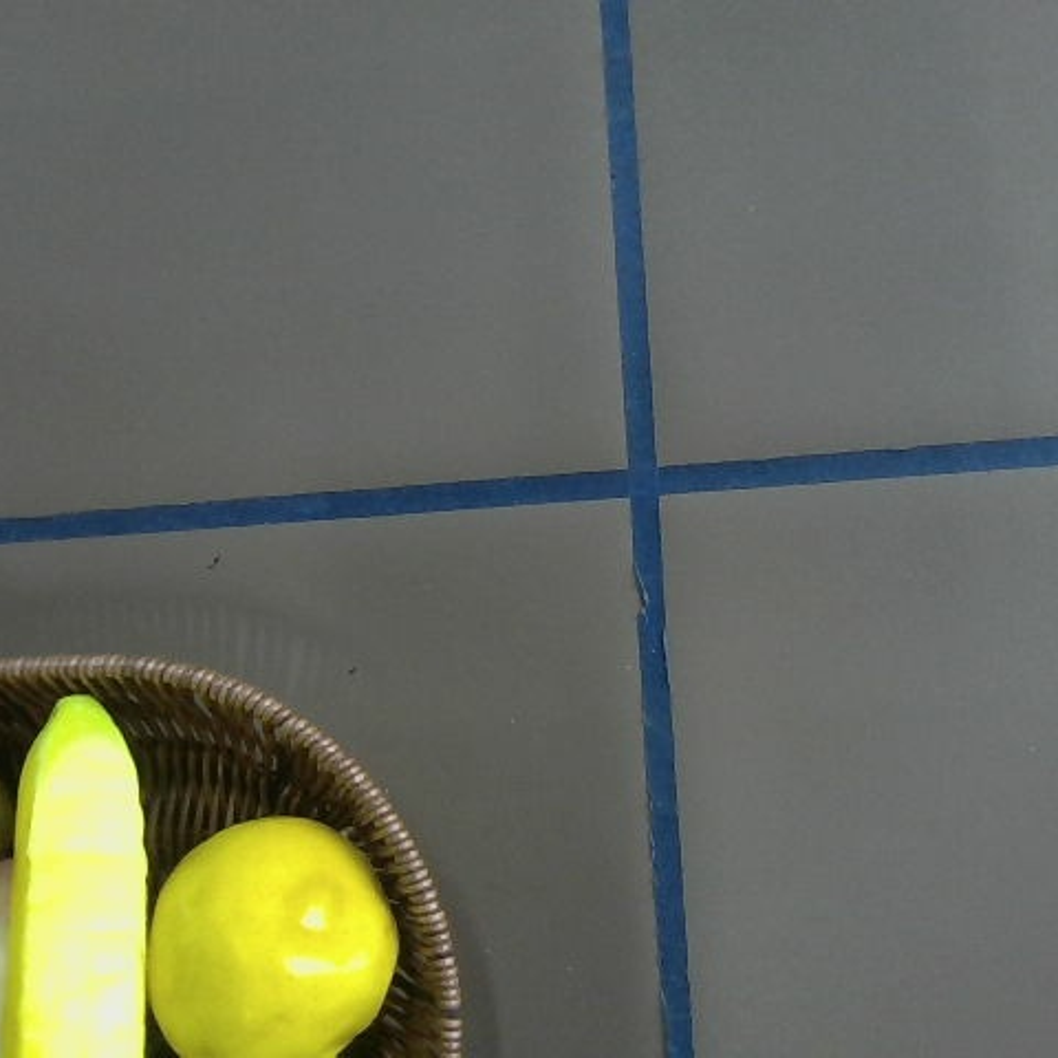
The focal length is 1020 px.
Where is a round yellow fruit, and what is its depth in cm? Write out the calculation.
Pixel: (272, 935)
Edge pixels: (150, 936), (397, 936)
Size in the image = 397 − 150 = 247 px
Real size ≈ 7.0 cm
Depth = focal length × real size ÷ size in the image = 1020 × 7.0 ÷ 247 = 28.9 cm
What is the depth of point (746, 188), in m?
0.35
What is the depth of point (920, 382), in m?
0.35
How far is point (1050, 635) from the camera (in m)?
0.34
